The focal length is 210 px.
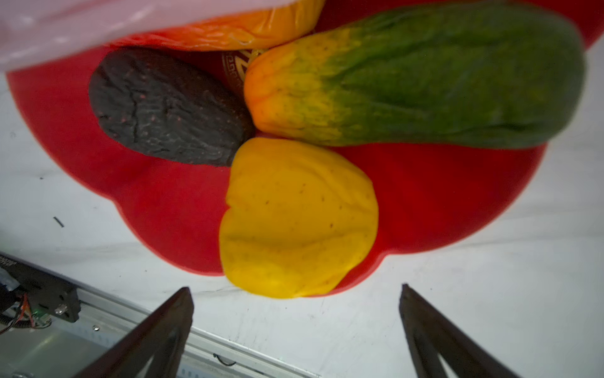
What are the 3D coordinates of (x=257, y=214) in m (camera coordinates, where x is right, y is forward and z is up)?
(-0.014, 0.077, -0.011)

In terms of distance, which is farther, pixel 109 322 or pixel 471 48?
pixel 109 322

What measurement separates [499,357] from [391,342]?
0.311 feet

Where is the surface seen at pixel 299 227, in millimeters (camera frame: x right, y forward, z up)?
(1, 76, -15)

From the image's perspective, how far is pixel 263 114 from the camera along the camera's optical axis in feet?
0.341

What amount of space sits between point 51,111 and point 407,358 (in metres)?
0.342

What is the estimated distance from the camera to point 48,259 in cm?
25.5

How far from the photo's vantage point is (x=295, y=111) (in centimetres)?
9.0

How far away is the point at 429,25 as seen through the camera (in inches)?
2.51

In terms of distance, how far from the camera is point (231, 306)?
232 millimetres

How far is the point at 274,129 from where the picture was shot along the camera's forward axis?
104 millimetres

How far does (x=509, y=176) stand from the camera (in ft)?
0.271

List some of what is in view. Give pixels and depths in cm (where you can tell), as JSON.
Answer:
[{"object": "yellow lemon", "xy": [297, 216], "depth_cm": 7.7}, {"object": "red plate", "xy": [441, 196]}]

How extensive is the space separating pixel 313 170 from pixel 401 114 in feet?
0.118

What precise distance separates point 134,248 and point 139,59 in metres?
0.195

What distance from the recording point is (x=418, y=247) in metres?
0.103

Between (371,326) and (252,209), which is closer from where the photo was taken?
(252,209)
